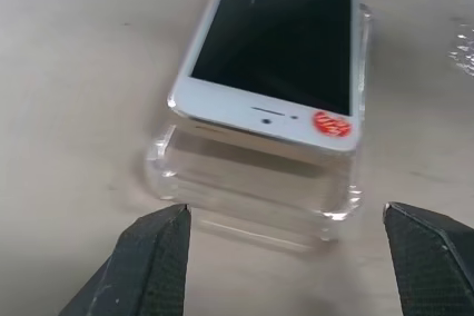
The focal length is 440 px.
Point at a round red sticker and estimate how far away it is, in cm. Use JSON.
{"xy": [336, 127], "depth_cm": 12.4}
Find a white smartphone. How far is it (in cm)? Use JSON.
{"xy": [230, 81], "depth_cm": 12.9}
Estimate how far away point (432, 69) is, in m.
0.175
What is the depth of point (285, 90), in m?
0.130
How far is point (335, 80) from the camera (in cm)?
13.7
